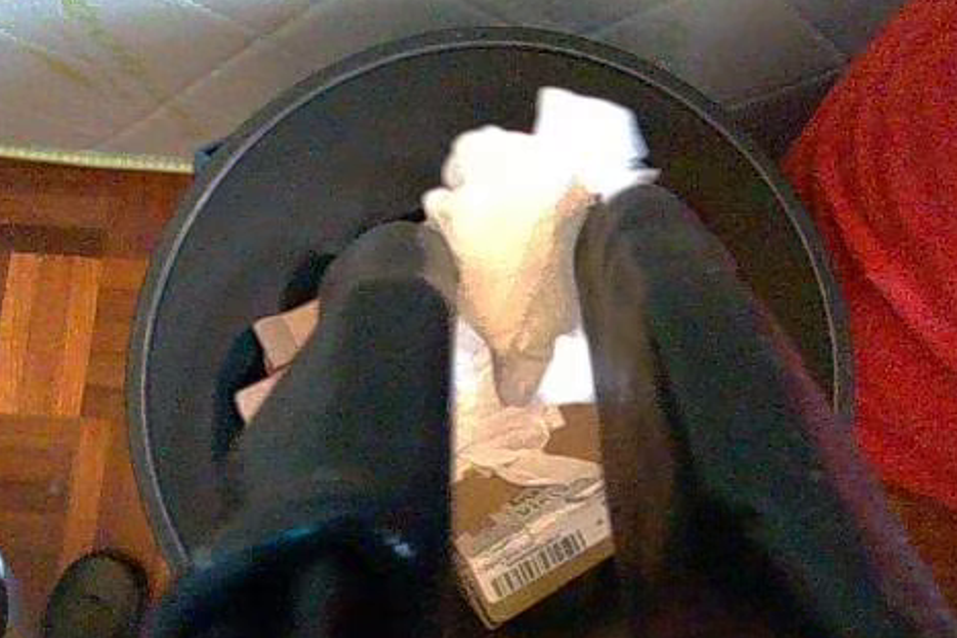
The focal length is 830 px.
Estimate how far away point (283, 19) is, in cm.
39.8
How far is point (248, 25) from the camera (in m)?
0.407
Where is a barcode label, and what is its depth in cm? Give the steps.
Position in the image: (572, 544)
Edges: (492, 590), (582, 538)
Size in pixels = √((582 − 492)² + (590 − 538)²) = 104 px
Physical size ≈ 5.3 cm
Depth = focal length × physical size / size in pixels = 830 × 5.3 / 104 = 42.3 cm
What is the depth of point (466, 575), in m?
0.422
